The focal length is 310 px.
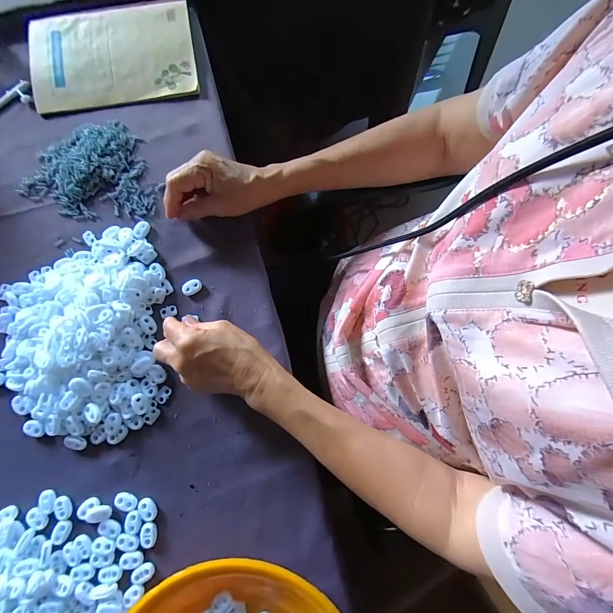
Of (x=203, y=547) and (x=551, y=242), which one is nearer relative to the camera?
(x=551, y=242)

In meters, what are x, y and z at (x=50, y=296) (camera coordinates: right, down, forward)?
(-0.282, -0.012, 0.346)

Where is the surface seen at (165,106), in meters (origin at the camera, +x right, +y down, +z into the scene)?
(-0.186, -0.264, 0.409)

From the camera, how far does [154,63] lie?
1.342 feet

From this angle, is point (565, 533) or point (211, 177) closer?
point (565, 533)

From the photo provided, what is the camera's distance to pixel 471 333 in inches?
7.84

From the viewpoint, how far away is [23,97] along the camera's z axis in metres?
0.41

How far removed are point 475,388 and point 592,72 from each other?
7.33 inches

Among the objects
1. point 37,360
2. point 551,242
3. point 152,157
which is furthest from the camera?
point 152,157

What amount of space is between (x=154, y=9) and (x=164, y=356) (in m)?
0.47

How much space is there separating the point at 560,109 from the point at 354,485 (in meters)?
0.30

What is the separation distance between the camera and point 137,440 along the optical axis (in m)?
0.34

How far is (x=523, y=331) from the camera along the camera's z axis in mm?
175

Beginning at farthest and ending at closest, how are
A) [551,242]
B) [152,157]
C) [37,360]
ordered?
[152,157], [37,360], [551,242]

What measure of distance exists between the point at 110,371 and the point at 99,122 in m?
0.32

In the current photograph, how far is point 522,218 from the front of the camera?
0.18 meters

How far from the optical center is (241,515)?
1.079ft

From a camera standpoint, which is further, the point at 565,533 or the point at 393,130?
the point at 393,130

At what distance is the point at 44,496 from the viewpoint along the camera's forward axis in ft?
1.07

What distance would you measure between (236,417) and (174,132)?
14.27 inches

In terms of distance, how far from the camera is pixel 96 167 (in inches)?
15.04

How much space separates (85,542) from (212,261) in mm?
318

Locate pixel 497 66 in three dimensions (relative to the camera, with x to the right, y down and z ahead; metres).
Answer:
(1.034, -1.299, 1.670)
